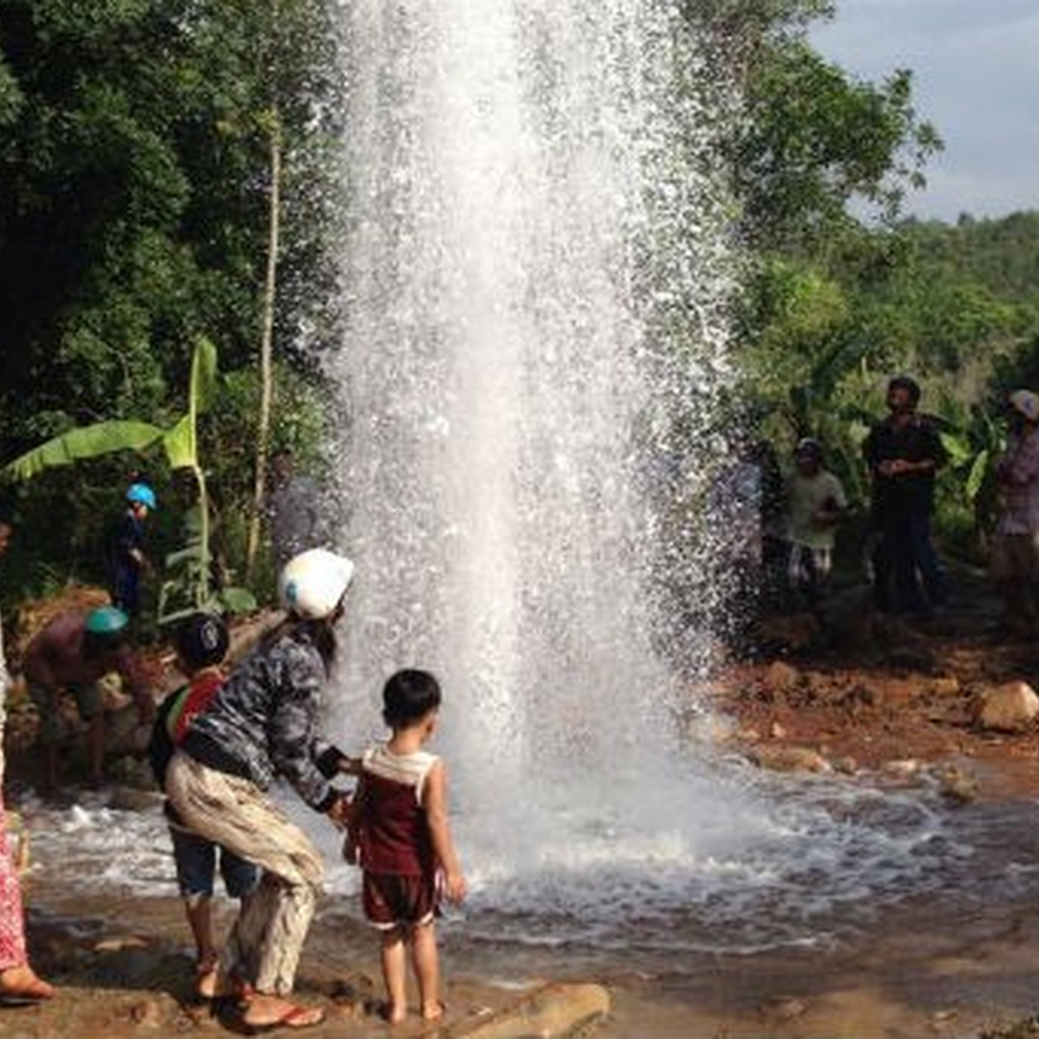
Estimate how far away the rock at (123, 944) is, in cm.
557.8
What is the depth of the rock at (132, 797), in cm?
825.0
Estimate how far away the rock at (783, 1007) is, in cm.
493.8
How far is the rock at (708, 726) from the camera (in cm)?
986.7
